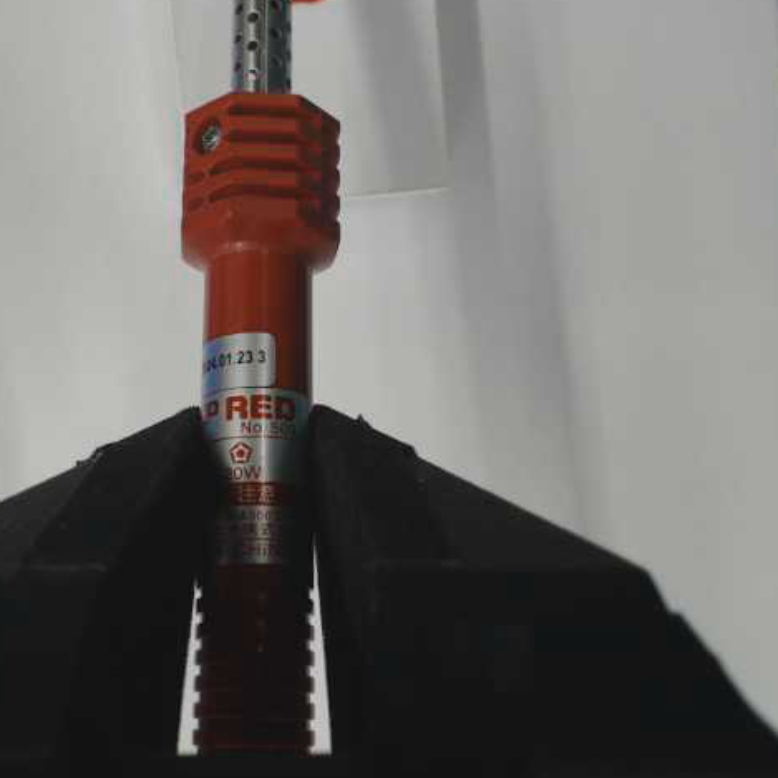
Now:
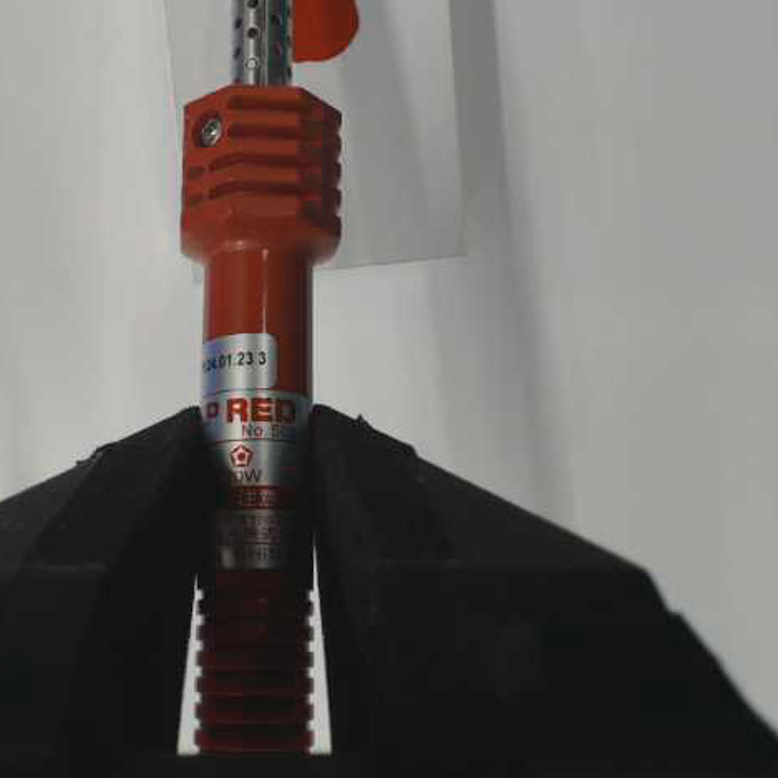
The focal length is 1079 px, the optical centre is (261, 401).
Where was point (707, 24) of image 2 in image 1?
out of view
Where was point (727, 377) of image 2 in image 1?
[700, 312]
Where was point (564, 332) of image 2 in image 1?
[545, 269]
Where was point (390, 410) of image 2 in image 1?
[380, 343]
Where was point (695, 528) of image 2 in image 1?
[672, 457]
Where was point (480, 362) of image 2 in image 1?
[465, 297]
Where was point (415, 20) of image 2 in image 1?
out of view
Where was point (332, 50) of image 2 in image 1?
out of view
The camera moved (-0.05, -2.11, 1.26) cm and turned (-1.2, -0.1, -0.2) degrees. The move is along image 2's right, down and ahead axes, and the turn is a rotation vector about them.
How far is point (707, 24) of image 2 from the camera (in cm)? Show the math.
In image 1: out of view, so can't triangulate
Estimated depth ≈ 24.1 cm
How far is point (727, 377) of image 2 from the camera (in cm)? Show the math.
In image 1: (700, 312)
Lens distortion: small
Corrected for the turn = (700, 312) rotated by (1.2, 0.1, 0.2) degrees = (703, 291)
Disparity in y = 291 - 377 = -86 px
Pixels from centre = 291 - 401 = -110 px
Depth = (focal length × move down - pixels from centre × move ahead) / disparity = (1079 × (-2.11) - (-110) × 1.26) / (-86) = (-2276.69 - (-138.6)) / (-86) = -2138.09 / (-86) = 24.9 cm
